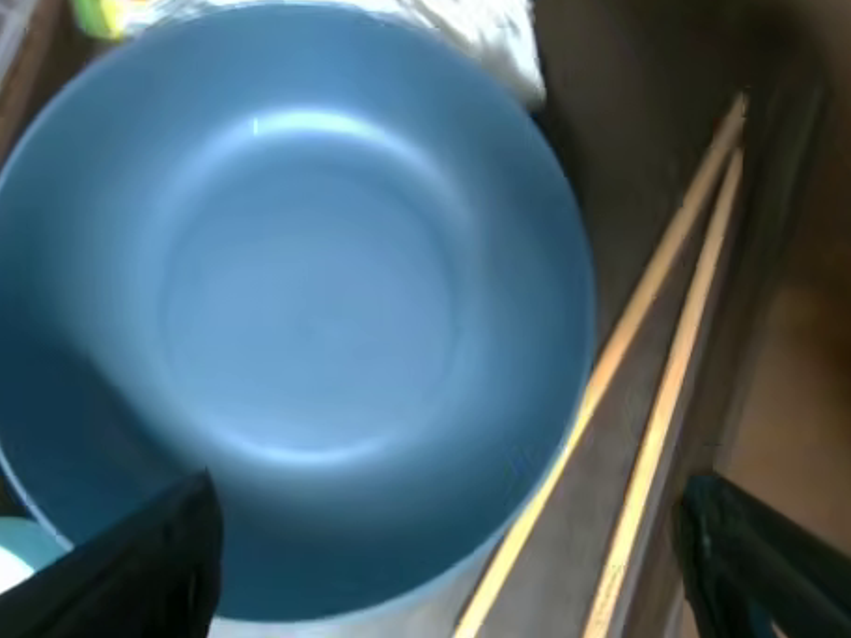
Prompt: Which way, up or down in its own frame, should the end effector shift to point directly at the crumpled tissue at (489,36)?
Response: For pointing at the crumpled tissue at (489,36), the required vertical shift in the gripper frame is up.

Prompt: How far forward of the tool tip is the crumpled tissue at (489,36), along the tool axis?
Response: The along-axis distance from the fingertips to the crumpled tissue at (489,36) works out to 171 mm.

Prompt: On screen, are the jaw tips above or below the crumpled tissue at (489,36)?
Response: In the shot, the jaw tips are below the crumpled tissue at (489,36).

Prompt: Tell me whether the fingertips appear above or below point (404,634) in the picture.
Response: In the picture, the fingertips are above point (404,634).

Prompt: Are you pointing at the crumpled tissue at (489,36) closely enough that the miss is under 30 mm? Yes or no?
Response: no

